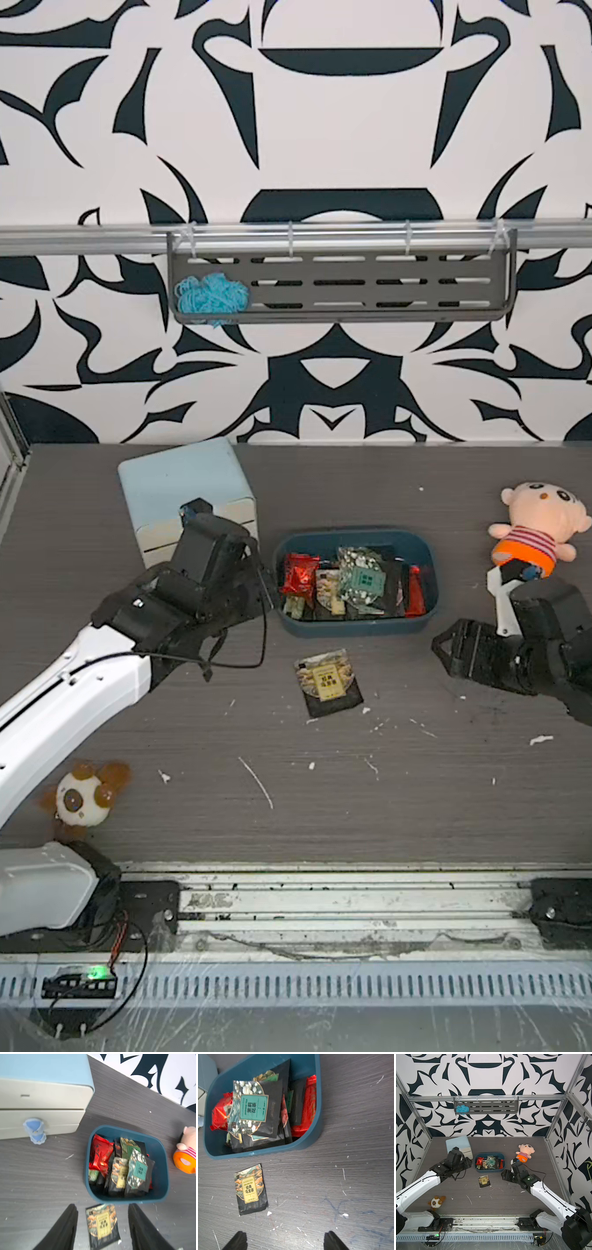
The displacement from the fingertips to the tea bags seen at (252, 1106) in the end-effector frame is 5.9 cm left, 7.3 cm up and 15.5 cm forward.
